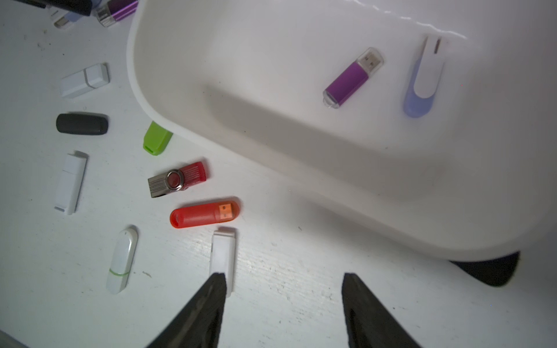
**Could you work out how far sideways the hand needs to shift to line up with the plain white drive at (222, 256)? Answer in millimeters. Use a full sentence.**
Measured left/right from the fingertips, the plain white drive at (222, 256) sits 49 millimeters left.

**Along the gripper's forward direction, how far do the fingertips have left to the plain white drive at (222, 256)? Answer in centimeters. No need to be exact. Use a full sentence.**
Looking down the gripper's axis, the fingertips are behind the plain white drive at (222, 256) by 6 centimeters.

